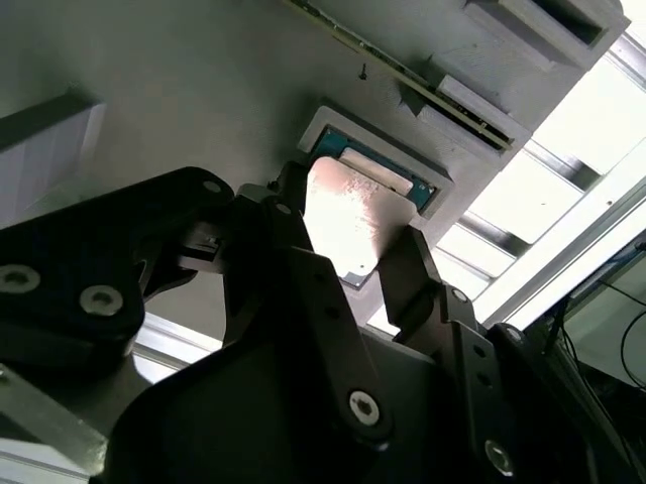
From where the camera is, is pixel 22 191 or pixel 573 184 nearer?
pixel 22 191

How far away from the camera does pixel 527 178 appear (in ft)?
0.540

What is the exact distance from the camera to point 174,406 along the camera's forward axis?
60 mm

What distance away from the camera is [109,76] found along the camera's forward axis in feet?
0.456

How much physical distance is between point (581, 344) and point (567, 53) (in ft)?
4.438

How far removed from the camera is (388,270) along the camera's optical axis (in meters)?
0.156

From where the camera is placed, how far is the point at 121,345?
6.4 cm

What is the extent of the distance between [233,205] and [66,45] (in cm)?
8.6

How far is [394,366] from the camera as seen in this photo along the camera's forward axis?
0.086 m

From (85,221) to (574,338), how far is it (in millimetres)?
1391

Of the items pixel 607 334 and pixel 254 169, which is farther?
pixel 607 334

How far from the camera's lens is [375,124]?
0.481 ft

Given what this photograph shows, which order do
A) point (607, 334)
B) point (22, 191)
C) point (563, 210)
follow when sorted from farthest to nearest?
1. point (607, 334)
2. point (563, 210)
3. point (22, 191)

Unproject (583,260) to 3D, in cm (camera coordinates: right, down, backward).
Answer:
(12.3, 1.0, -18.5)

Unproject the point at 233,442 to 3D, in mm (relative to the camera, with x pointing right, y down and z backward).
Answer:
(-13, 30, -59)

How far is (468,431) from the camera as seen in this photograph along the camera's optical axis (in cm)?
7.1

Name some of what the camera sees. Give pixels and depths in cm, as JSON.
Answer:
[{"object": "cpu", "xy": [346, 217], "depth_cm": 15.0}, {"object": "pocket", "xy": [380, 152], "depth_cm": 14.1}]

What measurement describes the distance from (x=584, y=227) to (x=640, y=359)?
143.2 cm
